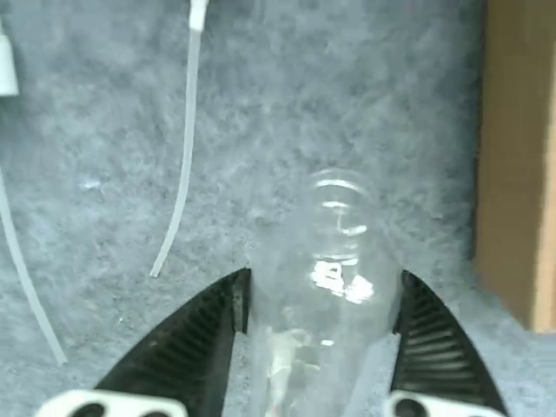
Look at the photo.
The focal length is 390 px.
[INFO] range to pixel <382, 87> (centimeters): 13.1
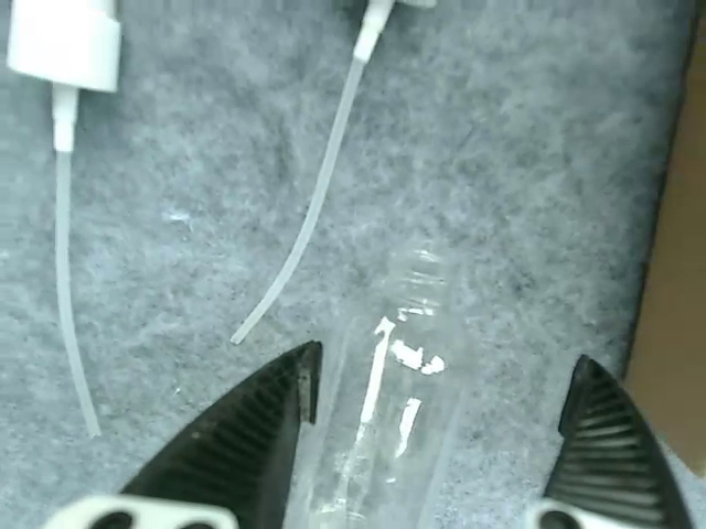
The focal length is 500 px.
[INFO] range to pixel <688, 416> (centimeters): 12.9
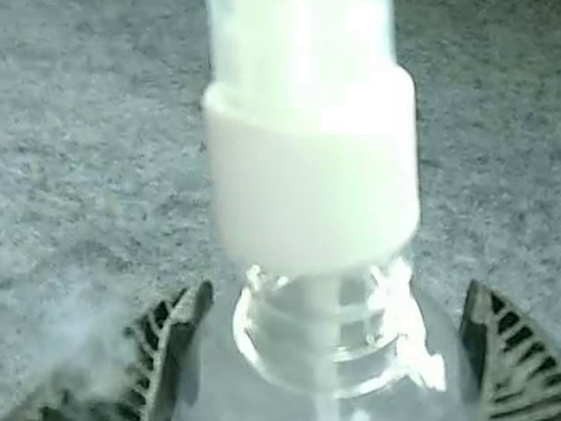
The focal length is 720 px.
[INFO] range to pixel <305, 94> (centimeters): 6.9
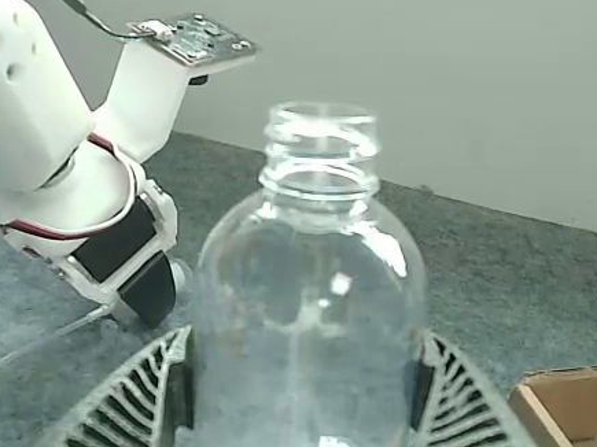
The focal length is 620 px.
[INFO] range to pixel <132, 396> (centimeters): 10.4
